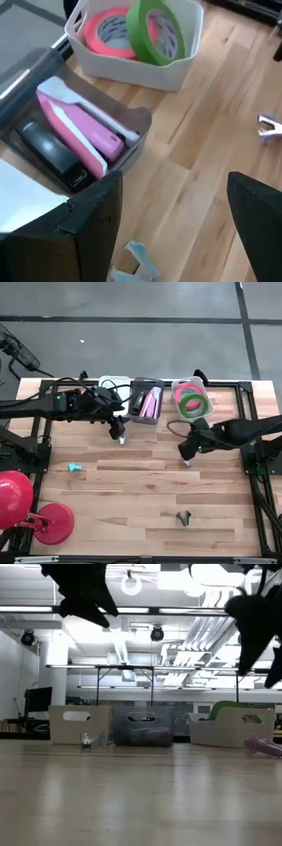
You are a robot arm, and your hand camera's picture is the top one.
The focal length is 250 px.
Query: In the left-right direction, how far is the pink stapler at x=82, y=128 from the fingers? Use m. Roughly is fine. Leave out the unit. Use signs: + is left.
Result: 0.11
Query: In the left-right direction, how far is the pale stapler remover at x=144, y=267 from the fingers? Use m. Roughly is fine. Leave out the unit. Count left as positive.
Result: 0.02
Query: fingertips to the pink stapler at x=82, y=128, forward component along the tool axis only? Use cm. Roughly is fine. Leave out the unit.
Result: 24
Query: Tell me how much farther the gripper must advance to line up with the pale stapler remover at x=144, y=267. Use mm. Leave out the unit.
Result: 129
